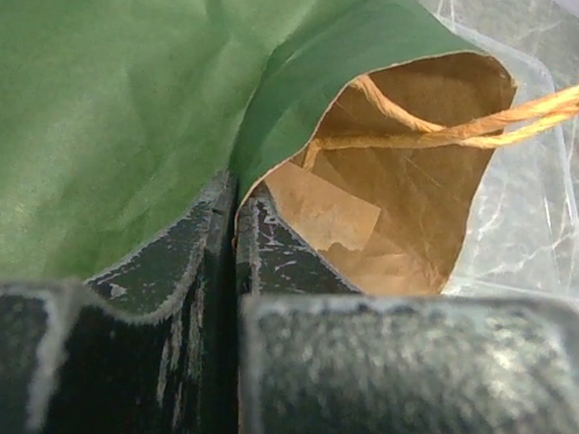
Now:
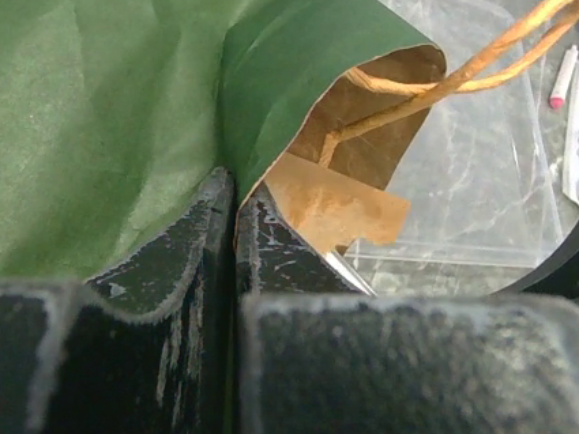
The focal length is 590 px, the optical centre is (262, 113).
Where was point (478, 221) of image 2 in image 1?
[507, 262]
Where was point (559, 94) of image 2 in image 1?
out of view
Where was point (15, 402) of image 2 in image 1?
on the gripper
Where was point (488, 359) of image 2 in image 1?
on the gripper
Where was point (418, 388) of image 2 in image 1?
on the gripper
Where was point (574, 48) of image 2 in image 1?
out of view
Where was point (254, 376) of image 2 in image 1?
on the gripper
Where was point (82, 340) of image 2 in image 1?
on the gripper
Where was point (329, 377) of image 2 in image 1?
on the gripper
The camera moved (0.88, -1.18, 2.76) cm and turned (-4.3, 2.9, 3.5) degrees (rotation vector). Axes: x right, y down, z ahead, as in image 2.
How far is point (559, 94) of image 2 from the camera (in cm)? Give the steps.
Same point in image 1: out of view, so can't triangulate
Depth ≈ 59.3 cm
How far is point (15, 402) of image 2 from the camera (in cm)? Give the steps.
Same point in image 1: it moves with the camera, so can't triangulate
Depth ≈ 3.1 cm
